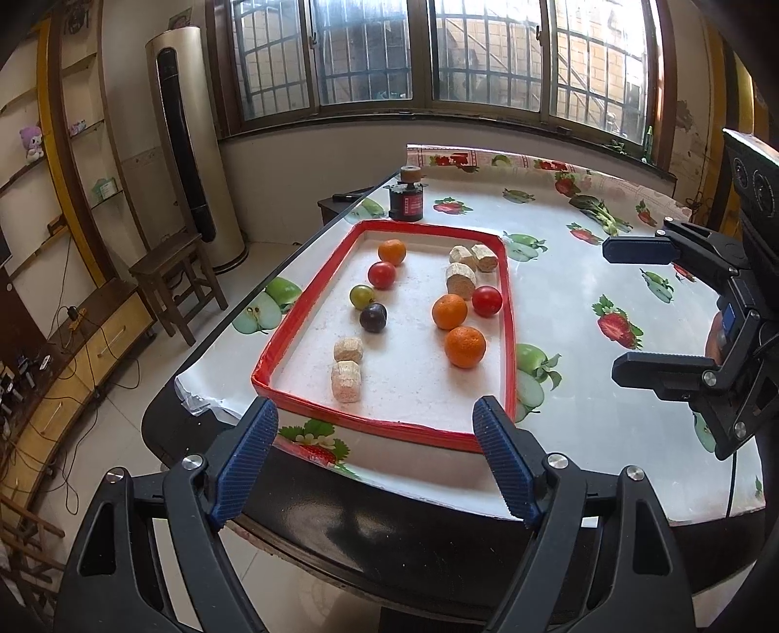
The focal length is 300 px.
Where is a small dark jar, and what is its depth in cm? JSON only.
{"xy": [407, 200], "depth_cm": 46.0}
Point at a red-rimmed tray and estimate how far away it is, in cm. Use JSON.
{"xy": [509, 341], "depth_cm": 24.5}
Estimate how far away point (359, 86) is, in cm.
137.3
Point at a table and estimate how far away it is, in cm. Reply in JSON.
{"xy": [575, 400], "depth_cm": 21.7}
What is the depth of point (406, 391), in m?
0.241
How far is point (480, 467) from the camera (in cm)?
18.7
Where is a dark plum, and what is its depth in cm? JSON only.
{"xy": [374, 317], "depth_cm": 28.1}
